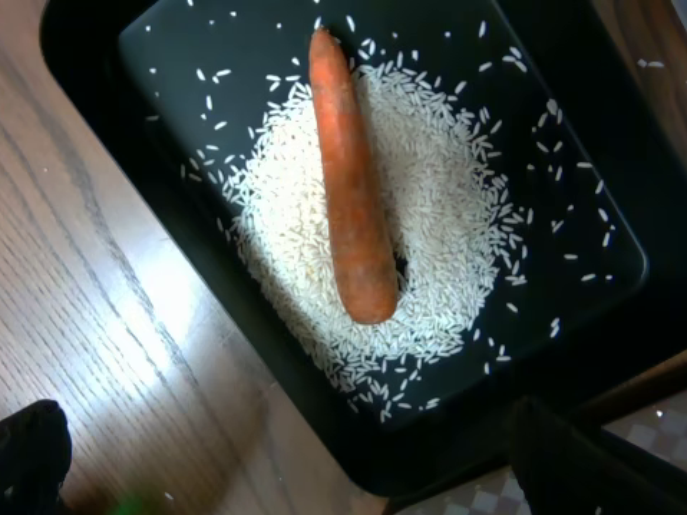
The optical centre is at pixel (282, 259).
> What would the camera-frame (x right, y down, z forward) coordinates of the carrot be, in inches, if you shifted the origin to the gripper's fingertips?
(1.4, -1.6, 4.4)
